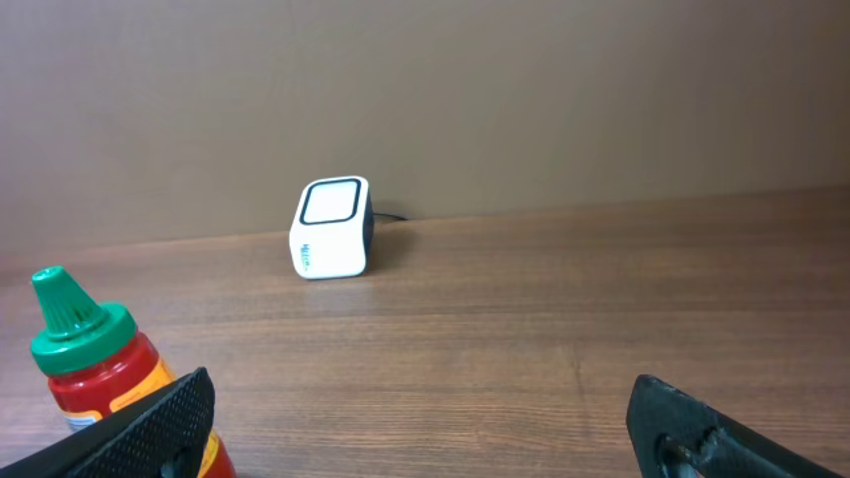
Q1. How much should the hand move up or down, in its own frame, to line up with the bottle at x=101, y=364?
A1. It's 2.4 in down.

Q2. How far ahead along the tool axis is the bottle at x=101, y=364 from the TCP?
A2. About 3.1 in along the axis.

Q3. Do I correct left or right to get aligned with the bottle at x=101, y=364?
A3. Should be left.

